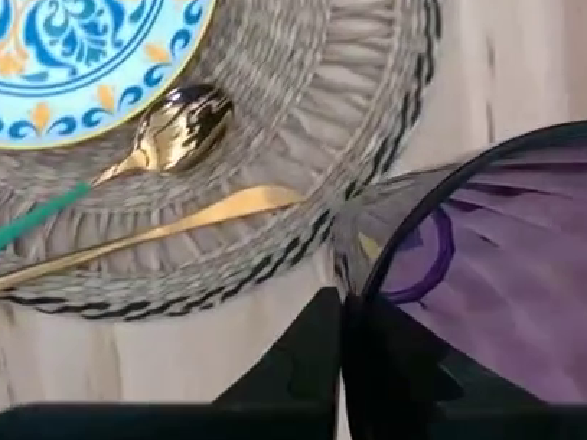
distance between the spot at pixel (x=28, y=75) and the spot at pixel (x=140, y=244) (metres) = 0.11
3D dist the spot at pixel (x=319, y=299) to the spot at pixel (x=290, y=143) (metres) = 0.18
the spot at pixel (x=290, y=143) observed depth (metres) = 0.27
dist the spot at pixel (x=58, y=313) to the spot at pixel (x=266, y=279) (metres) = 0.12
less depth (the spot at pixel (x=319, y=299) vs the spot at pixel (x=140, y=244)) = spot at pixel (x=319, y=299)
